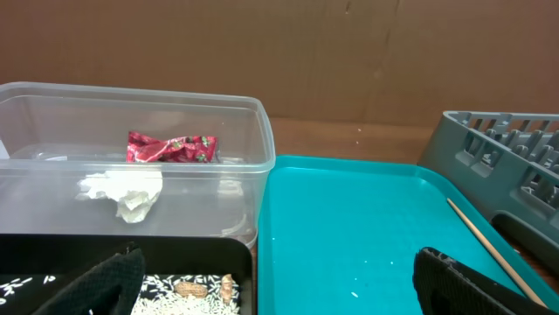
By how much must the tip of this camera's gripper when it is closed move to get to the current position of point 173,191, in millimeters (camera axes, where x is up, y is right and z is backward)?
(5, -93, -156)

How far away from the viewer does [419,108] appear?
647 millimetres

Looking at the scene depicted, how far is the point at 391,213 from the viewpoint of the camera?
1.260 ft

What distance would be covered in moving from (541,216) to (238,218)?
35.9 centimetres

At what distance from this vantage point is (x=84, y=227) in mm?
259

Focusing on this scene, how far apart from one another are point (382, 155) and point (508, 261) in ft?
0.82

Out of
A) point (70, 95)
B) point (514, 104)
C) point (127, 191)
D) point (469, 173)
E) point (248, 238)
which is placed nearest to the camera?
point (127, 191)

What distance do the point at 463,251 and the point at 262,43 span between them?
1.521ft

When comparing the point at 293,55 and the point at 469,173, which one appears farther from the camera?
the point at 293,55

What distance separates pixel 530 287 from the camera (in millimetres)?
304

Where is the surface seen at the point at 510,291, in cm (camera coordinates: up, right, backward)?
(-3.0, 5.3, -6.4)

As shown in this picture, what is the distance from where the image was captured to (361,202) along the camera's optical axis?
396mm

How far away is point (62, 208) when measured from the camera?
243 mm

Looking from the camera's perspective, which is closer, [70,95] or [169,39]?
[70,95]

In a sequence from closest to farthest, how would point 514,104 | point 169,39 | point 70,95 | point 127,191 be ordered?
point 127,191, point 70,95, point 169,39, point 514,104

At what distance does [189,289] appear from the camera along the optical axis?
0.819 feet

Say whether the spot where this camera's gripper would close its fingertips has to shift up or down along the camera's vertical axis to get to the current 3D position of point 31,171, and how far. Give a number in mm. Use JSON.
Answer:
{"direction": "up", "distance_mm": 23}

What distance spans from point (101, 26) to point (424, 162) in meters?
0.62

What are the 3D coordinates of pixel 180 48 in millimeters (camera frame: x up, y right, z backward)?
(206, -186, -529)

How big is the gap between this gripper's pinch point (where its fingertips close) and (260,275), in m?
0.19

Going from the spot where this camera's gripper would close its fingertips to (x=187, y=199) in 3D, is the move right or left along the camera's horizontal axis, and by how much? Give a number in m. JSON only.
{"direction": "left", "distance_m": 0.083}

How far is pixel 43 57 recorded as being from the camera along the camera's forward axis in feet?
1.68

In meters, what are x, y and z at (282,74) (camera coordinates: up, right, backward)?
(0.169, 0.006, -0.574)

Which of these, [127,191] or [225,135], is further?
[225,135]

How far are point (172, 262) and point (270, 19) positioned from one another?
444 millimetres

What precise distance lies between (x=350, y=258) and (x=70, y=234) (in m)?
0.27

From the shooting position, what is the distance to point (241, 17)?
51.2 cm
